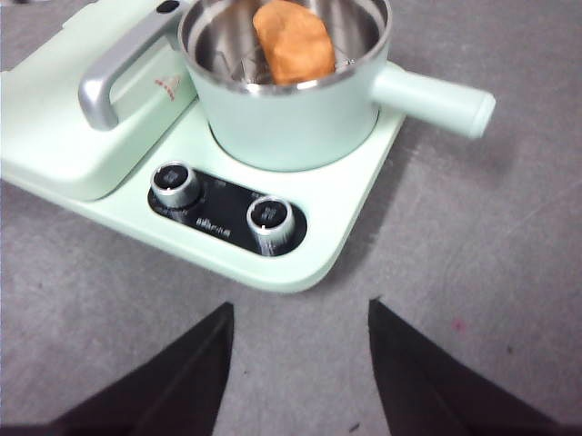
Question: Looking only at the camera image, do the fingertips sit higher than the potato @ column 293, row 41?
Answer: no

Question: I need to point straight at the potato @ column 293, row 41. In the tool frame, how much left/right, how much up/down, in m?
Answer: left 0.004 m; up 0.083 m

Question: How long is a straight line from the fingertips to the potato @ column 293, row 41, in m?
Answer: approximately 0.233 m

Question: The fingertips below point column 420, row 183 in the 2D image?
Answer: yes

